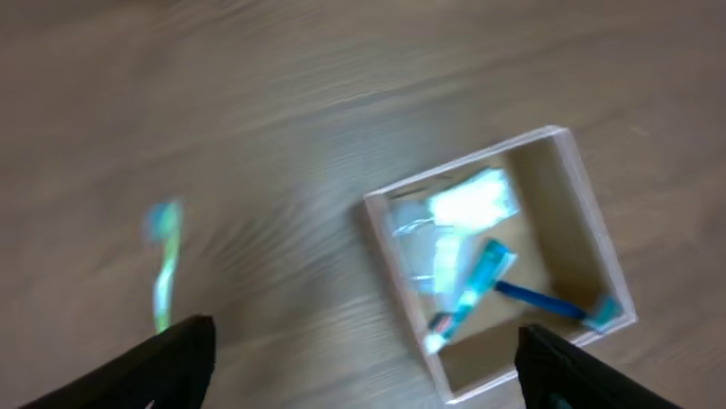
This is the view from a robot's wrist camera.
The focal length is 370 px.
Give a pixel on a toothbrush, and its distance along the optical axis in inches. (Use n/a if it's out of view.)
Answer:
(165, 267), 14.7 inches
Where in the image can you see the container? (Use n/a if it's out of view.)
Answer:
(563, 232)
